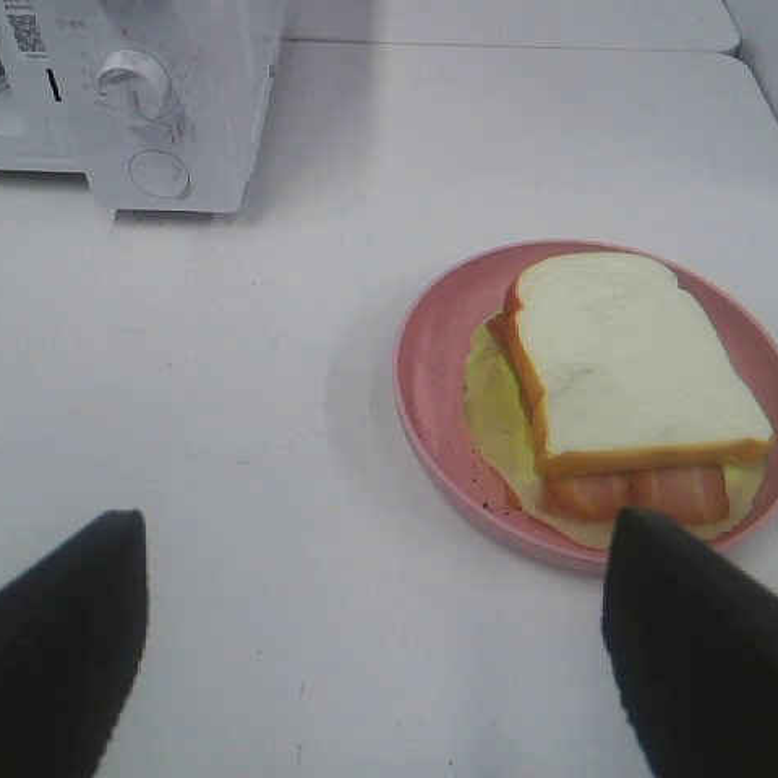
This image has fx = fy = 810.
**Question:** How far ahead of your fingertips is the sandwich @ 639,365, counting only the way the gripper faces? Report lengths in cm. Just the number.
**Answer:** 26.0

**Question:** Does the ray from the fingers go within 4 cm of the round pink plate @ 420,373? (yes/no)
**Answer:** No.

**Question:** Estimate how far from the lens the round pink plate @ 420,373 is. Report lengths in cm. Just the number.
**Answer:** 43.6

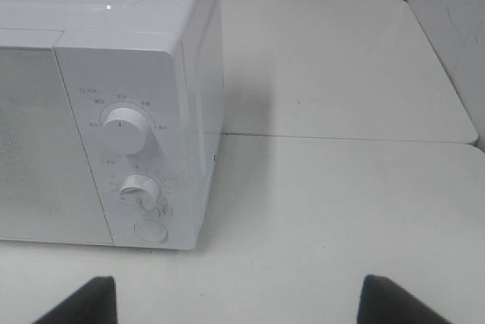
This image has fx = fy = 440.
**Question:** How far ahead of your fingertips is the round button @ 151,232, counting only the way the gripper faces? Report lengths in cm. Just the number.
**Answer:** 32.7

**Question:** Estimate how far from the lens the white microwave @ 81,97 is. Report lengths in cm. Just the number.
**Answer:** 36.3

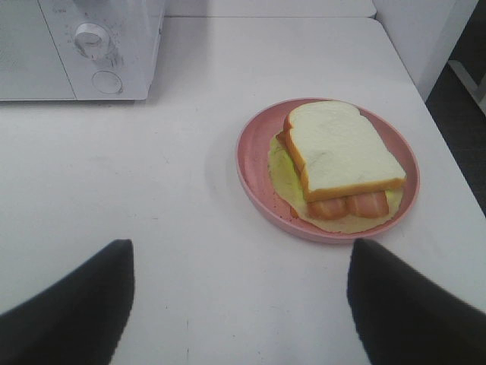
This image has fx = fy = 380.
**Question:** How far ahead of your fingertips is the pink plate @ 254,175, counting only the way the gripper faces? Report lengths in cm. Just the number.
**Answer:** 30.2

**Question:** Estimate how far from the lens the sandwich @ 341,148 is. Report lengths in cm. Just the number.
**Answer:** 41.4

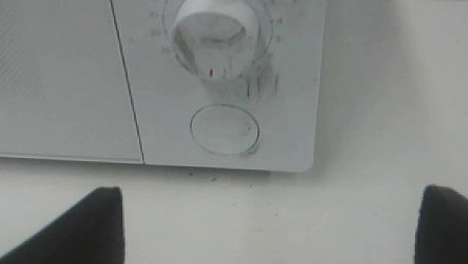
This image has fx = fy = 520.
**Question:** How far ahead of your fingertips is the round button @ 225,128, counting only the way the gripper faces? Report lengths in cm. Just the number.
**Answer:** 14.0

